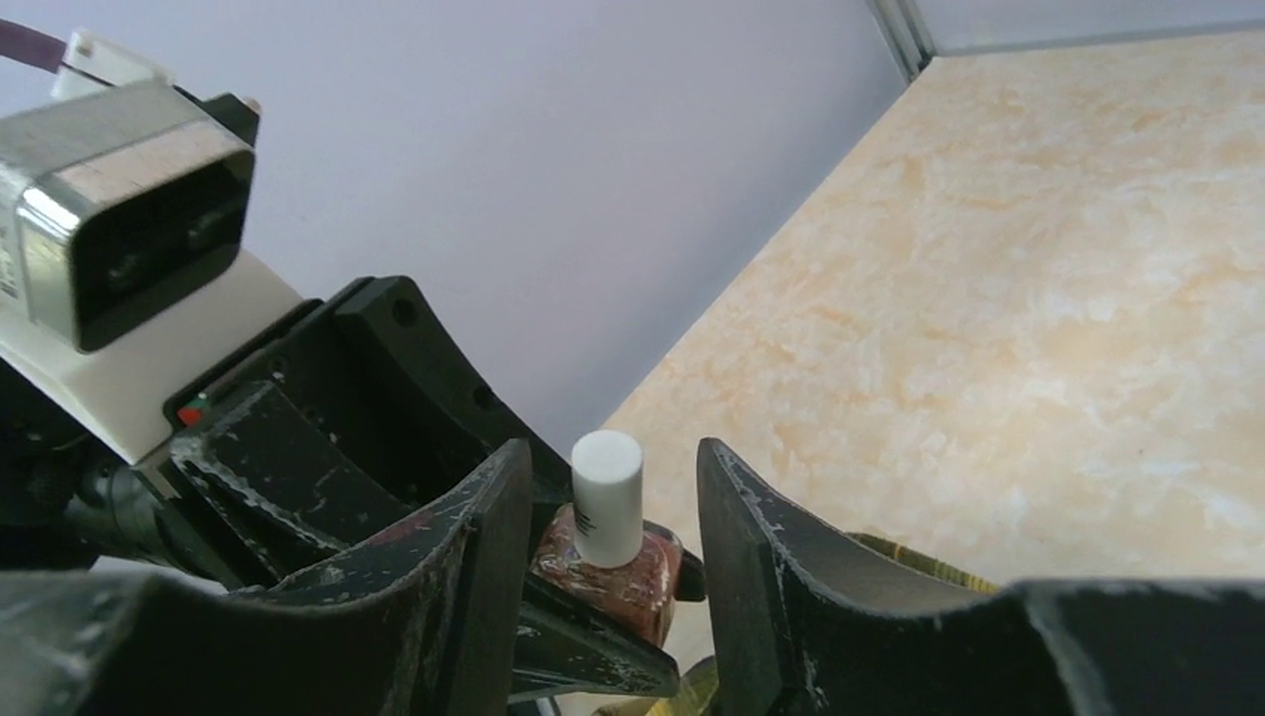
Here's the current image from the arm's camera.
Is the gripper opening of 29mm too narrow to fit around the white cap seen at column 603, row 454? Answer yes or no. No
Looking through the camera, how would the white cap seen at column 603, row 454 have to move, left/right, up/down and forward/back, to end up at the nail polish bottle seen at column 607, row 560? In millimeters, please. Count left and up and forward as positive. (0, -27, 15)
